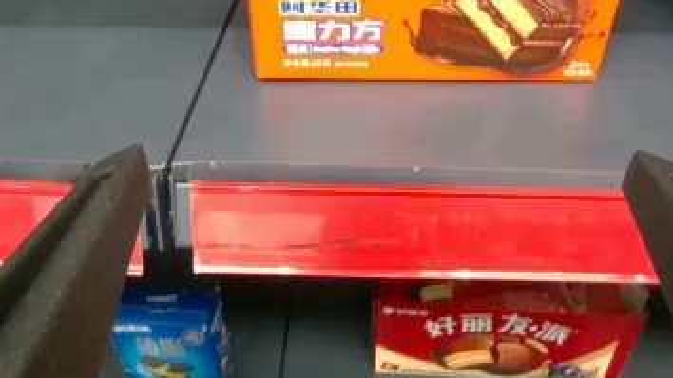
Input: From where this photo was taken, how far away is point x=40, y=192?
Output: 0.272 metres
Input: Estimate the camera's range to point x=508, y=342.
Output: 0.609 metres
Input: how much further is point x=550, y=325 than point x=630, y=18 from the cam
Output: 0.206 metres
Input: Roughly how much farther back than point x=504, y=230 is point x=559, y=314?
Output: 0.313 metres
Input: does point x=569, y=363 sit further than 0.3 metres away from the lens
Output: yes
